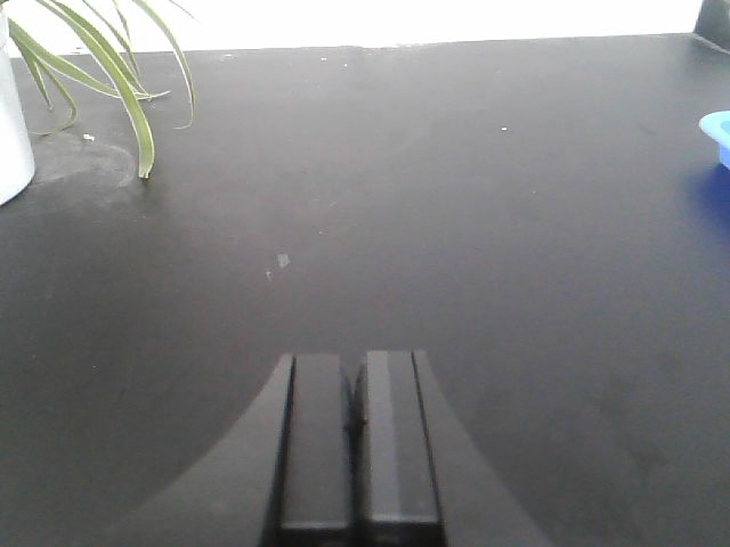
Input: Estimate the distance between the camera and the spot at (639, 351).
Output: about 29.9 cm
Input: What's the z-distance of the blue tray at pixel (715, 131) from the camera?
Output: about 44.0 cm
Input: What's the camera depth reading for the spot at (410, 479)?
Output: about 8.2 cm
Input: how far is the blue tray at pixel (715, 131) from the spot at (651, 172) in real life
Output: about 5.4 cm
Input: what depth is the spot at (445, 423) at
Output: about 9.4 cm
